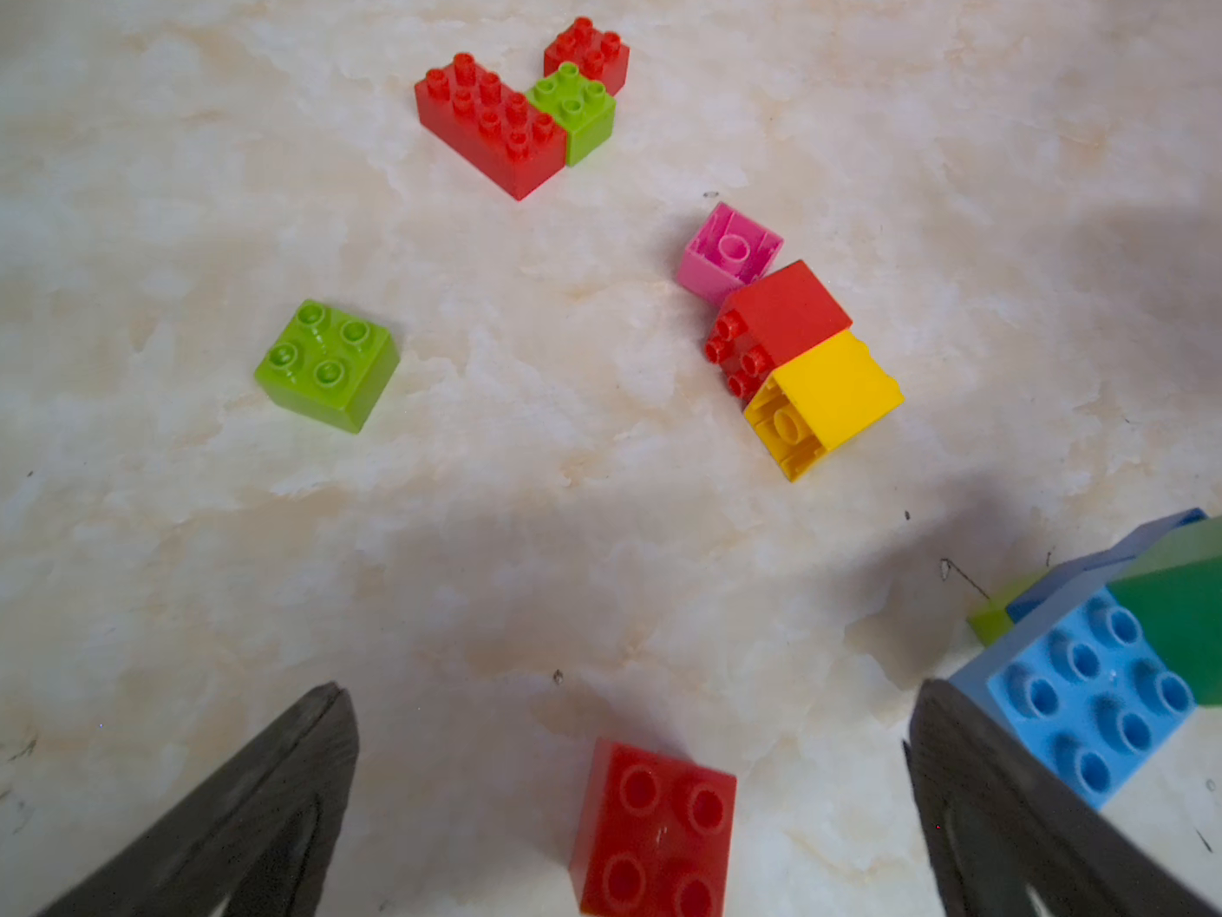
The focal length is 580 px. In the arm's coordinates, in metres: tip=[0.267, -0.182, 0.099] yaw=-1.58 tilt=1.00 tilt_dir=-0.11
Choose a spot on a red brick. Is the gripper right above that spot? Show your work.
Red brick: pixel (656, 833)
Where the gripper would land: (578, 732)
Offset right in the image ≈ 0.016 m
Offset up in the image ≈ -0.020 m
Image right, in the arm's axes = (cos(yaw), sin(yaw)) = (cos(-1.58), sin(-1.58)) = (-0.009, -1.000)
Image up, in the arm's axes = (-sin(yaw), cos(yaw)) = (1.000, -0.009)
Move = offset right × image right + offset up × image up = 0.016 × (-0.009, -1.000) + (-0.020) × (1.000, -0.009) = (-0.020, -0.016) m
New position = tip + move = (0.267, -0.182) + (-0.020, -0.016) = (0.247, -0.198) m
Distance to move = √((-0.020)² + (-0.016)²) = 0.026 m
Lined up (within 0.02 m)? 0.026 ≥ 0.02, so no
